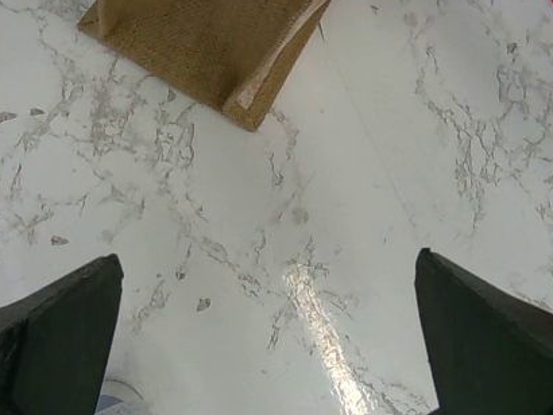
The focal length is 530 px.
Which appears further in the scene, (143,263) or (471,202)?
(471,202)

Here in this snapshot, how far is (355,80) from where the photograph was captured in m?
0.41

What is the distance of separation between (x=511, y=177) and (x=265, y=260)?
218mm

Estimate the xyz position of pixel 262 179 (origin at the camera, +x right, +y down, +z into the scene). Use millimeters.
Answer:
(-10, -20, 384)

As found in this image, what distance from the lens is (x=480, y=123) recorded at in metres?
0.43

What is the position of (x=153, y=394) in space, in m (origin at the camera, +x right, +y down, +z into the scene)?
(-0.080, 0.121, 0.343)

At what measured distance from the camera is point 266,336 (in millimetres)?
365

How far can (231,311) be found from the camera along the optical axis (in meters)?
0.36

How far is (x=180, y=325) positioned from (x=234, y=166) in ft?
0.38

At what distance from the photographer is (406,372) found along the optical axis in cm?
38.3

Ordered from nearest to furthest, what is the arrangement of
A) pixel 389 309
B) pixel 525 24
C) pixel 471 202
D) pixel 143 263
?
pixel 143 263, pixel 389 309, pixel 471 202, pixel 525 24

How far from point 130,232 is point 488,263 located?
272mm

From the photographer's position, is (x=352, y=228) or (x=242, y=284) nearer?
(x=242, y=284)

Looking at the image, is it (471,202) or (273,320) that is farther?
(471,202)

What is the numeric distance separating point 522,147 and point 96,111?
1.112ft

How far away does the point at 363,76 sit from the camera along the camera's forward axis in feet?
1.37

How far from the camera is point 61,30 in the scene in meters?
0.37

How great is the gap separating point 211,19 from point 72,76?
10.8cm

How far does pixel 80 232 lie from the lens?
1.147ft

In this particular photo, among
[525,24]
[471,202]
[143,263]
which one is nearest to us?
[143,263]

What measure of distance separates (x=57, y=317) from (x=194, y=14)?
0.922 ft

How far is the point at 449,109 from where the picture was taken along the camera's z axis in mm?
429

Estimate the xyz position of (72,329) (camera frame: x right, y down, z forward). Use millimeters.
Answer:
(-44, 26, 112)
